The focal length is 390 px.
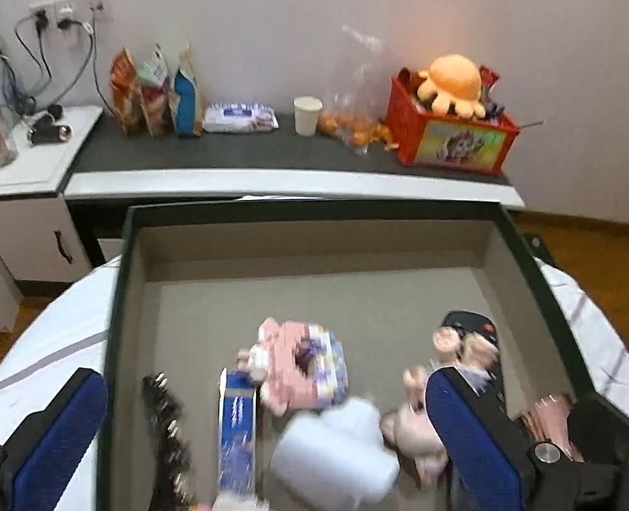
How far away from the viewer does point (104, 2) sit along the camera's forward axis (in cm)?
73.3

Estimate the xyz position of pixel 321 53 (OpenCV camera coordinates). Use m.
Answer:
(0.032, -0.544, 0.947)

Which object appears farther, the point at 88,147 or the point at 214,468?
the point at 88,147

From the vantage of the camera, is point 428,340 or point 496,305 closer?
point 428,340

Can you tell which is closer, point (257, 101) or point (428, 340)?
point (428, 340)

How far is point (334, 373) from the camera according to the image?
212 mm

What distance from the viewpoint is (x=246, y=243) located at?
0.271 meters

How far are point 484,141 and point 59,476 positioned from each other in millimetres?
1087

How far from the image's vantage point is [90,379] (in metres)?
0.091

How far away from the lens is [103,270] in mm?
269

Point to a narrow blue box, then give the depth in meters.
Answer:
[238, 437], 0.186 meters

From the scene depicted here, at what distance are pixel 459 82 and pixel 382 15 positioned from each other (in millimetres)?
269

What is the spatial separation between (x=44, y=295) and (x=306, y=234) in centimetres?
110.1

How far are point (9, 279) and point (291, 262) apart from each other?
1078 millimetres

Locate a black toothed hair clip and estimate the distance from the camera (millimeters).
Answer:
(166, 443), 181 millimeters

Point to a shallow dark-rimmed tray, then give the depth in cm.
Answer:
[122, 286], 19.7 cm

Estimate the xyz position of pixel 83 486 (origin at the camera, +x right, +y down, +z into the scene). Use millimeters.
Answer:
(-126, 133, 161)

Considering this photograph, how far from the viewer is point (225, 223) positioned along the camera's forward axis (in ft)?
0.838

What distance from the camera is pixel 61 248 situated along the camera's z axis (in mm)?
849

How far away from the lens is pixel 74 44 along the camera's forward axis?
0.793 m
